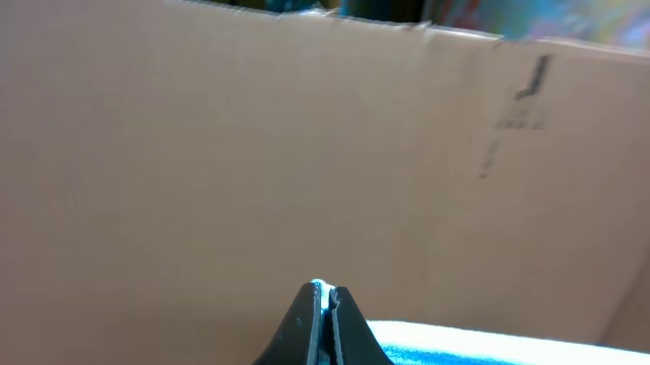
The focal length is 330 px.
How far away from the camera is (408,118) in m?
0.51

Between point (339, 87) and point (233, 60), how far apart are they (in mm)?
144

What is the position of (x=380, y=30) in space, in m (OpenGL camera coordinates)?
(0.072, 0.201, -0.434)

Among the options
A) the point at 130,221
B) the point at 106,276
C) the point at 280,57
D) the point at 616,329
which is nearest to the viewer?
the point at 280,57

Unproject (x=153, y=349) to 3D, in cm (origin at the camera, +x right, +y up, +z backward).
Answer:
(-31.5, -30.4, -59.8)

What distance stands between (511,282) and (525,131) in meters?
0.38

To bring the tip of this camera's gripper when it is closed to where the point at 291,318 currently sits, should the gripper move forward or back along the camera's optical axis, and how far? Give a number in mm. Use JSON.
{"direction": "back", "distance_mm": 25}

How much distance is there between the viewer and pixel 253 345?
0.65 metres

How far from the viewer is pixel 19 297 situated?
19.63 inches

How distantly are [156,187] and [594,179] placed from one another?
823mm

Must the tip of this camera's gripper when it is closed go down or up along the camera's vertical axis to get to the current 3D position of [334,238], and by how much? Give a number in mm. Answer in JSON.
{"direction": "down", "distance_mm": 63}

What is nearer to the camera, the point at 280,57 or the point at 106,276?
the point at 280,57

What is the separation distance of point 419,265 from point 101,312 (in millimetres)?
574

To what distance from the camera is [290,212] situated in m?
0.53

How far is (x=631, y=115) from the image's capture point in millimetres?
619

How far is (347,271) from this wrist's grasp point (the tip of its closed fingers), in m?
0.54

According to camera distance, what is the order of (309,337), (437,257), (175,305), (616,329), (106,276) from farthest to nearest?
(616,329) → (437,257) → (175,305) → (106,276) → (309,337)

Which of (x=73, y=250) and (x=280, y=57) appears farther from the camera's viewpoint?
(x=73, y=250)

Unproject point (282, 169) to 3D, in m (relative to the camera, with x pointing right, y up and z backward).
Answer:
(-0.064, 0.020, -0.493)

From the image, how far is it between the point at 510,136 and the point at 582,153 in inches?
7.44

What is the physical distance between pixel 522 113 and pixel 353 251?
0.38 metres

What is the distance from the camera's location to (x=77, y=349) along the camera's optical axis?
56.4cm

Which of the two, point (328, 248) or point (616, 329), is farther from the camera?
point (616, 329)

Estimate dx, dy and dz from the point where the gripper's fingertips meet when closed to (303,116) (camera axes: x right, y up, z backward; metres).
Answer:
(-0.031, 0.128, -0.367)

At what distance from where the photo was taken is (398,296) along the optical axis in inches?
26.91

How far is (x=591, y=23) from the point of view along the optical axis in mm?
953

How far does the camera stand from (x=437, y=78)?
48.6 cm
